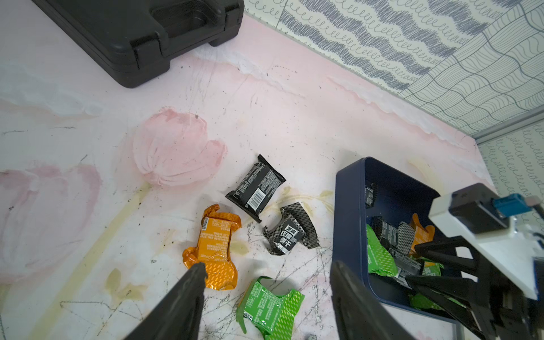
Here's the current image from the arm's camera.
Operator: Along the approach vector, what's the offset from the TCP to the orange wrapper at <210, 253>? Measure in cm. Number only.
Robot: 8
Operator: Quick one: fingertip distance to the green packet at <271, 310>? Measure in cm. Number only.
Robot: 15
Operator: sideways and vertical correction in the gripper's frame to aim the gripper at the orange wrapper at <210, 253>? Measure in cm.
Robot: left 6; down 8
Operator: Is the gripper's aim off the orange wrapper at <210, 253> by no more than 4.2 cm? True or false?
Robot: false
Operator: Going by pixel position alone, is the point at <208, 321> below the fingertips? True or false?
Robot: true
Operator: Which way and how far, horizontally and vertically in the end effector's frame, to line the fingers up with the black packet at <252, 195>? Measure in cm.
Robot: left 2; down 6
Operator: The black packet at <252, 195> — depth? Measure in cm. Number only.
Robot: 25
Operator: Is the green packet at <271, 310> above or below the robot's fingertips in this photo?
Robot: below
